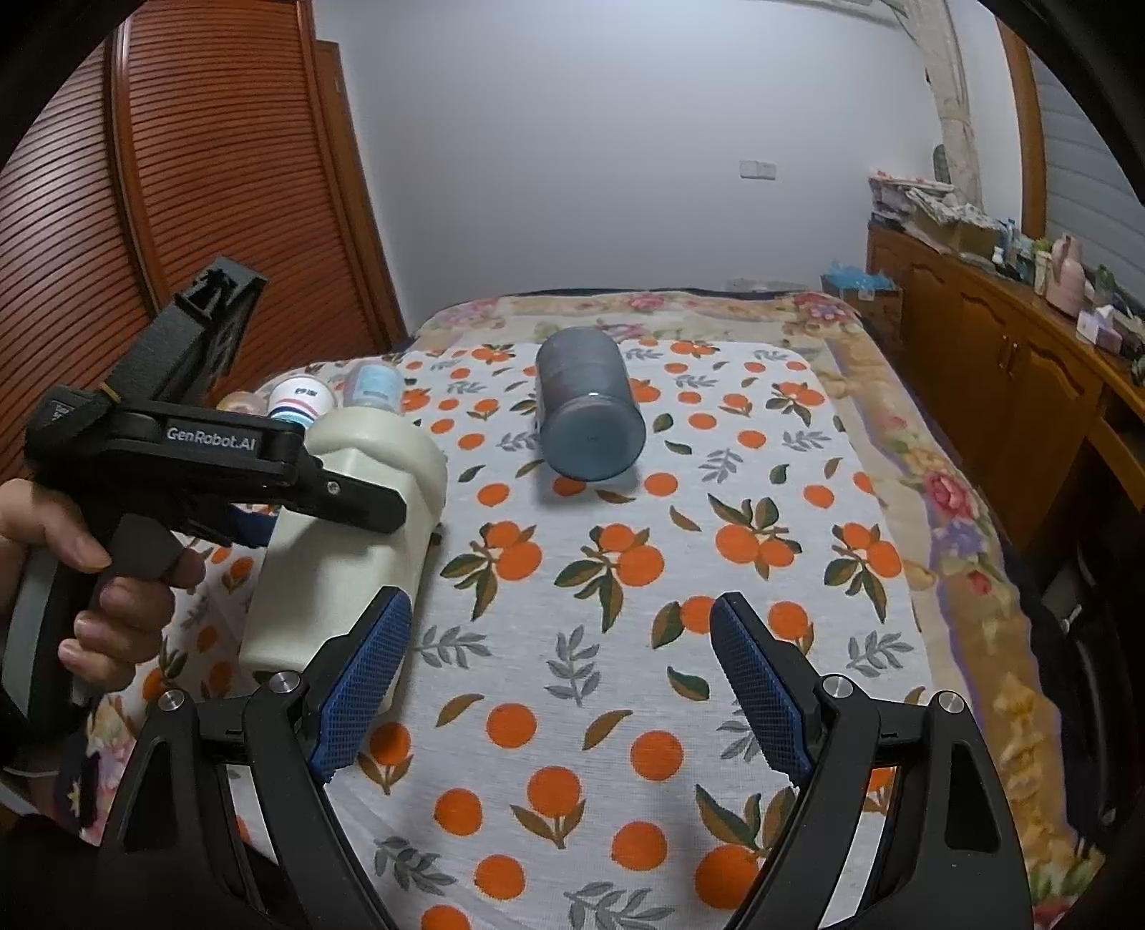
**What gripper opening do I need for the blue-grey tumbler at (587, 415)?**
about 5.8 centimetres

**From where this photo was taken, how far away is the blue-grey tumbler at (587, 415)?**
about 24.0 centimetres

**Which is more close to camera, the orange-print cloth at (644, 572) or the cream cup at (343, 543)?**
the cream cup

